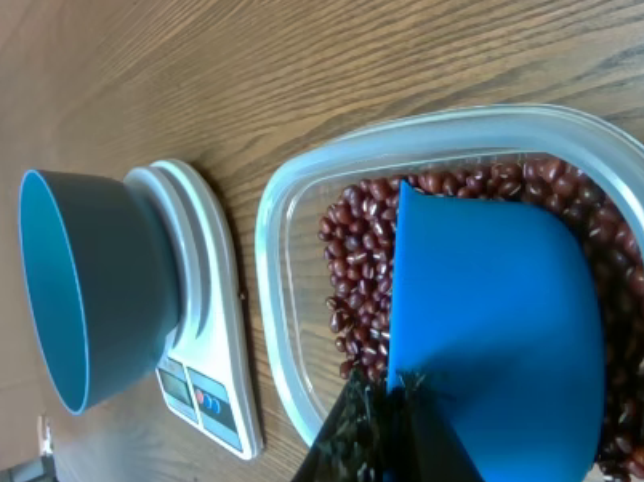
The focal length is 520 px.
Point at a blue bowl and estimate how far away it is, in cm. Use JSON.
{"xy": [101, 273], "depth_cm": 30.0}
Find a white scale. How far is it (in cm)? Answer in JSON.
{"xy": [204, 380], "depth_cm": 39.3}
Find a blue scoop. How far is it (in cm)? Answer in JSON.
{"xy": [495, 321], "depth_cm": 11.4}
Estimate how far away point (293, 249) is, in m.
0.21
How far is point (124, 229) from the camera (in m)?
0.32
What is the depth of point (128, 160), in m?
0.50
